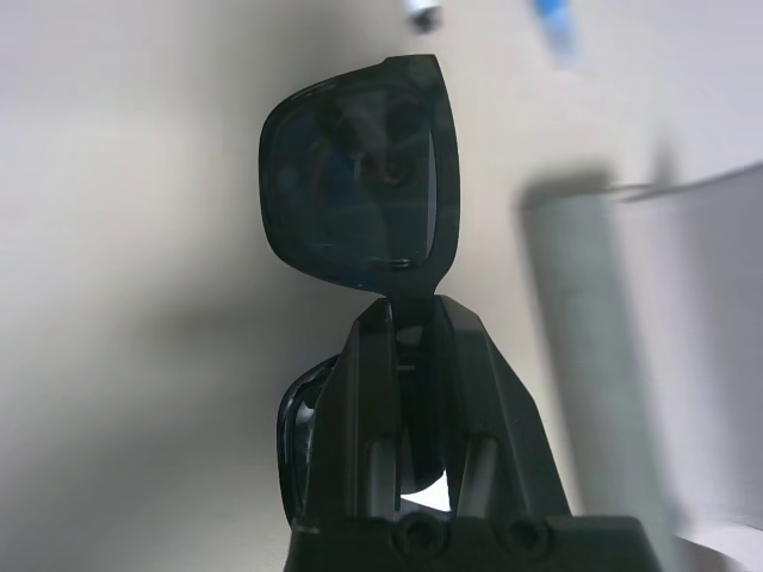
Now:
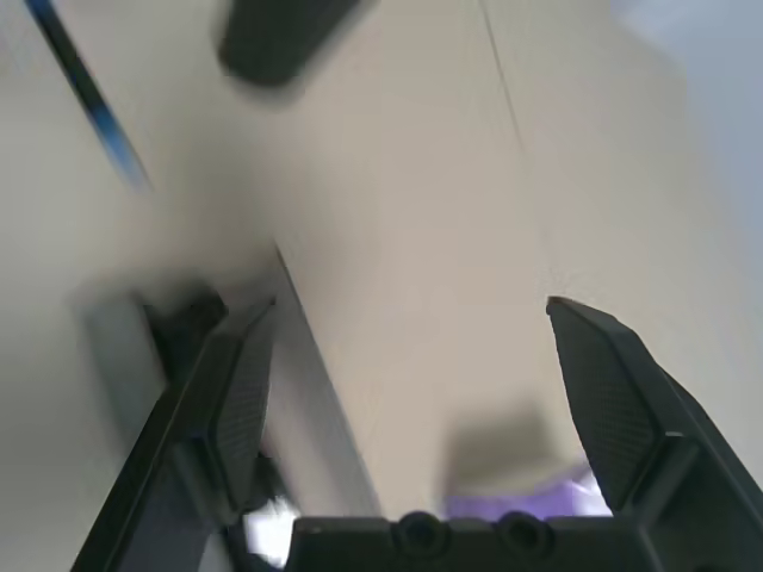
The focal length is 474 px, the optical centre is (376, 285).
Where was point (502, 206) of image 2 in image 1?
out of view
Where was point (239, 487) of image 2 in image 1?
on the gripper
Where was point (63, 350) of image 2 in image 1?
[512, 265]
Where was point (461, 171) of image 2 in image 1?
out of view
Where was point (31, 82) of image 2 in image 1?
out of view
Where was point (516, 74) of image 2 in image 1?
out of view
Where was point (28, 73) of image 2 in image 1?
out of view
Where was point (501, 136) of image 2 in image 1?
out of view
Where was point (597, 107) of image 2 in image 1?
out of view
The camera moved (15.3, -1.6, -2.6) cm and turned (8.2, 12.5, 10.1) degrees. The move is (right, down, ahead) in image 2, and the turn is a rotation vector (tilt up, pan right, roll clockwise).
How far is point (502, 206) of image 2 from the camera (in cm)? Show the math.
Match in image 1: out of view, so can't triangulate
Depth ≈ 41.8 cm
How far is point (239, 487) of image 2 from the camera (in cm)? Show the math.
Match in image 1: it moves with the camera, so can't triangulate
Depth ≈ 9.1 cm
